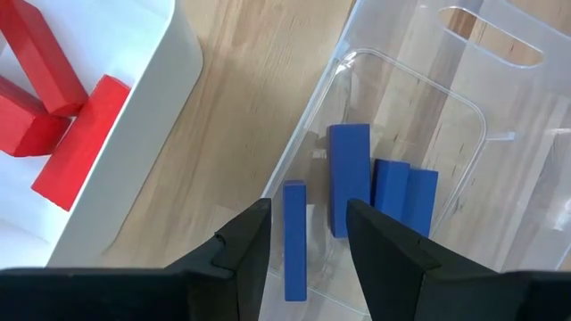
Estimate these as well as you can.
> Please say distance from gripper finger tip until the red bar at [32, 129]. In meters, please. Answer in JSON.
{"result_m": 0.19}
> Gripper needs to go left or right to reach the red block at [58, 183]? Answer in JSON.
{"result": "left"}
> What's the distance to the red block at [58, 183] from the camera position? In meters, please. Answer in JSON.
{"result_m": 0.19}
